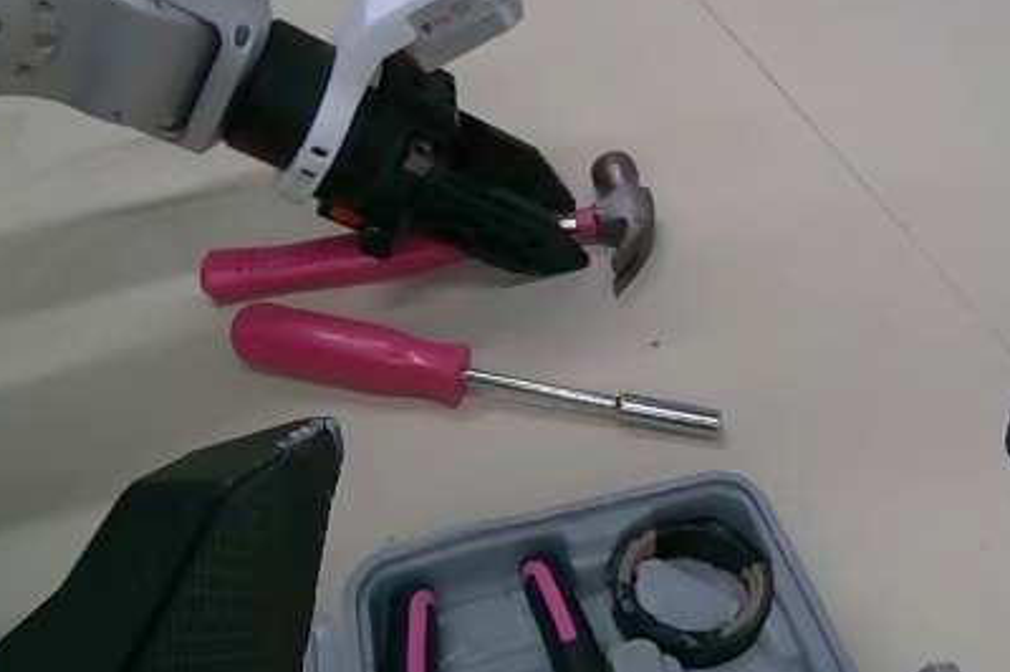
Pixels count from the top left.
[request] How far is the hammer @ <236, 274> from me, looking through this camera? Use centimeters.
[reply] 37.7 cm.
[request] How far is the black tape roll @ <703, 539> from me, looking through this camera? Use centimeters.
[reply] 27.7 cm.
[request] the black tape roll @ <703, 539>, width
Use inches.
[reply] 1.6 in.
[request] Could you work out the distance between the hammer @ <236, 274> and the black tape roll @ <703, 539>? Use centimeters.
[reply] 20.9 cm.
